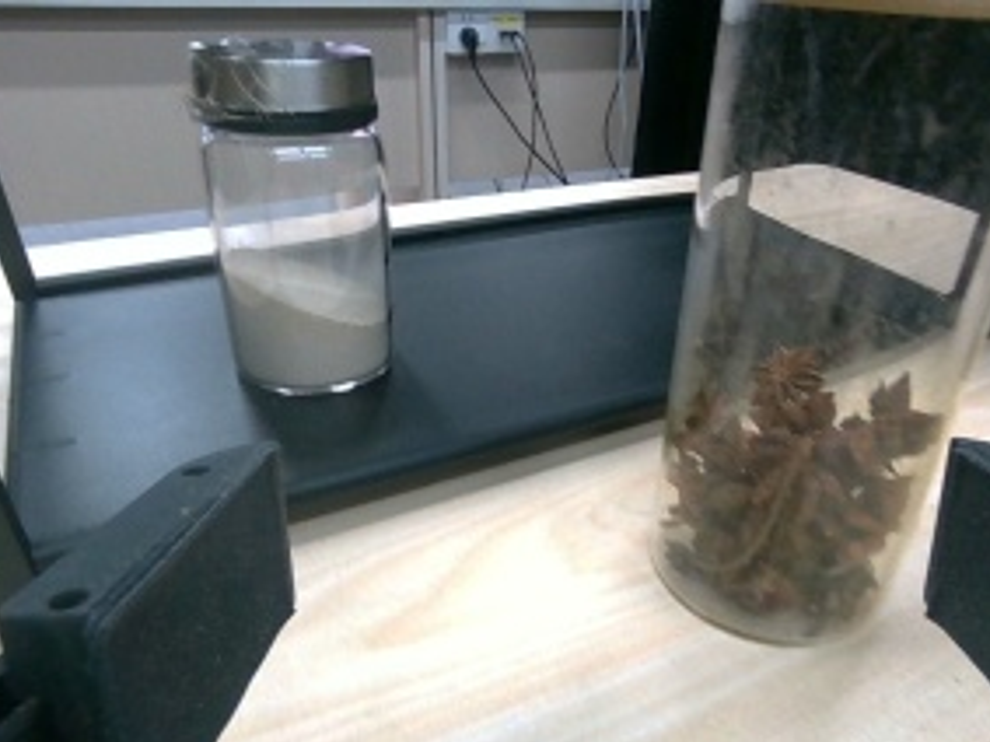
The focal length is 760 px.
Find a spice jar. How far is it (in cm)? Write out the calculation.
Pixel: (285, 106)
Edge pixels: (216, 221), (383, 205)
Apparent size = √((383 − 216)² + (221 − 205)²) = 168 px
Physical size ≈ 5.2 cm
Depth = focal length × physical size ÷ apparent size = 760 × 5.2 ÷ 168 = 23.5 cm
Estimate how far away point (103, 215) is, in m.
1.404
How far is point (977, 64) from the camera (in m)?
0.120
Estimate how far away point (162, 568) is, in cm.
6.8
